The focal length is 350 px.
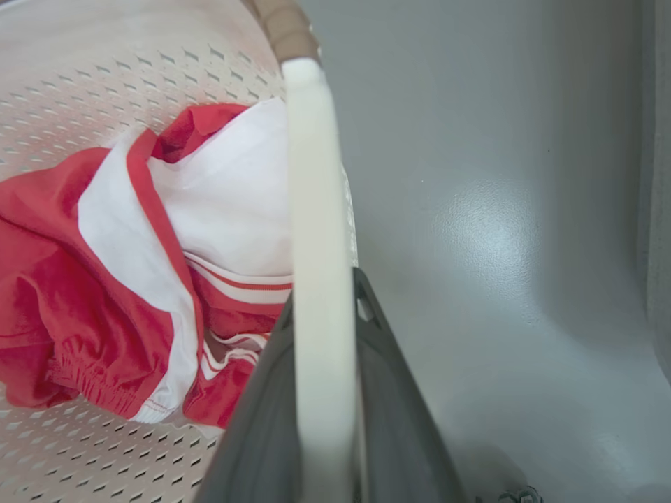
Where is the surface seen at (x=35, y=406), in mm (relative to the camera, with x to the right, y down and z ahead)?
(-163, 84, 171)

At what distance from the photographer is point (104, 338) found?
0.163 m

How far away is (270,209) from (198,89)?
74 mm

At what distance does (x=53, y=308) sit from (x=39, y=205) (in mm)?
54

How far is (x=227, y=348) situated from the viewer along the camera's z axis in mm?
174

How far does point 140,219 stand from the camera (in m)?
0.155

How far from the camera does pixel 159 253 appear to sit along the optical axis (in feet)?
0.516

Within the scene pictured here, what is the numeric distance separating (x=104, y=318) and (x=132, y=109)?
11.4 cm

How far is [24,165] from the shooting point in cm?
19.0

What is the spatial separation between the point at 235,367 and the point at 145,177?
103 mm

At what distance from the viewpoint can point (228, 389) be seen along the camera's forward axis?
169mm

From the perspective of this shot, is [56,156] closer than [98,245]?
No

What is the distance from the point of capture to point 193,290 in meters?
0.162

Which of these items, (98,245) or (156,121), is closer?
(98,245)

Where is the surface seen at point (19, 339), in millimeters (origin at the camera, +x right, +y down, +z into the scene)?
(-161, 45, 161)

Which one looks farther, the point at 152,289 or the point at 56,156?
the point at 56,156

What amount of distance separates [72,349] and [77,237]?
0.180ft

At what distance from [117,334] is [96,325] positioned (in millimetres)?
11

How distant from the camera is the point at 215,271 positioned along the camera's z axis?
0.531ft

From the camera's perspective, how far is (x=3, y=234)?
0.169 meters

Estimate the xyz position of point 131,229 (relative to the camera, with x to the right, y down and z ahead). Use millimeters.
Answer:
(-96, -10, 156)
